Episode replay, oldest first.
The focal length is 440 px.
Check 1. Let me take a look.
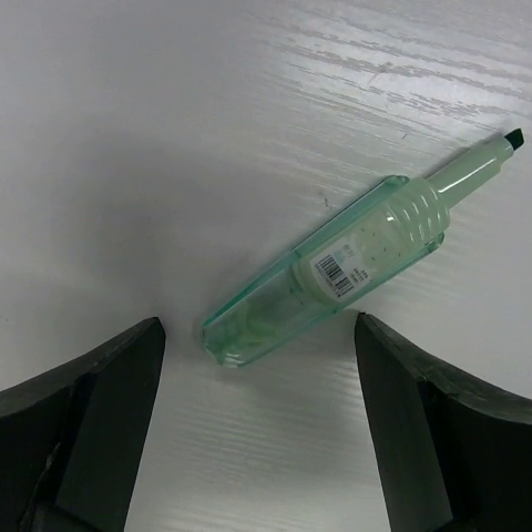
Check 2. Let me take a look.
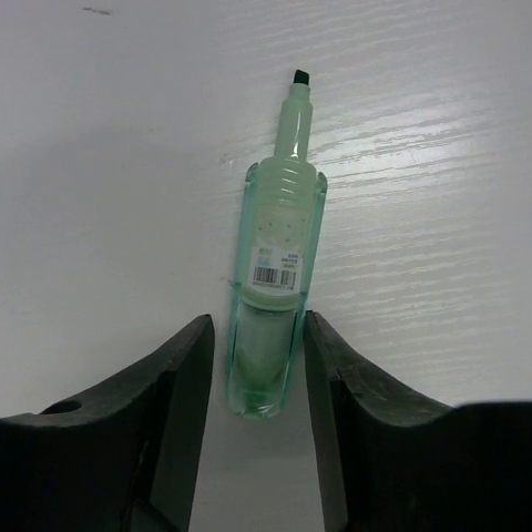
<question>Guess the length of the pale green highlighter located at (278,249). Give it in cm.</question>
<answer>11.4</answer>
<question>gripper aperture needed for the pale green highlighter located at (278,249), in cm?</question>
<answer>2.6</answer>
